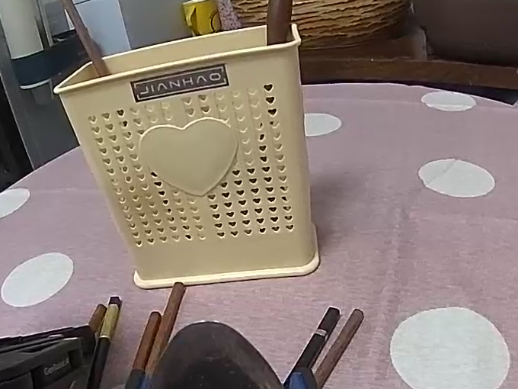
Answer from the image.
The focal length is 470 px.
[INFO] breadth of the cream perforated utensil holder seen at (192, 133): 13 cm
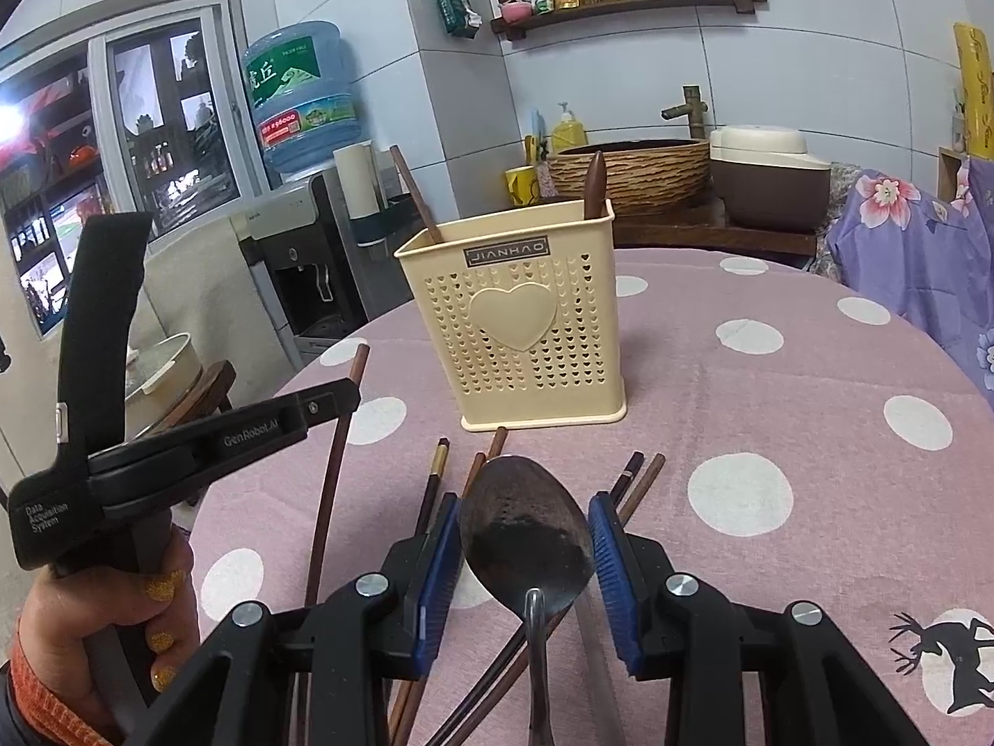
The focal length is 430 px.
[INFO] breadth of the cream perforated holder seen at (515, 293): 13 cm
